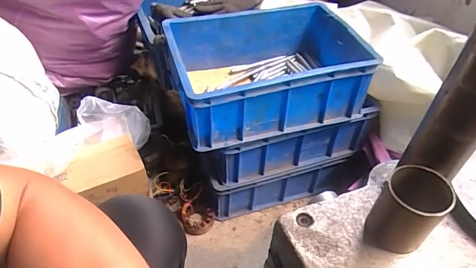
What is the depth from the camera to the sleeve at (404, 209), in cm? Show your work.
Edges: (431, 168), (388, 251)
Actual span across the line of sight ≈ 11.1 cm
Span in pixels = √((431 - 388)² + (251 - 168)²) = 93 px
Focal length ≈ 370 px
Depth = focal length · actual span / span in pixels = 370 · 11.1 / 93 = 44.2 cm
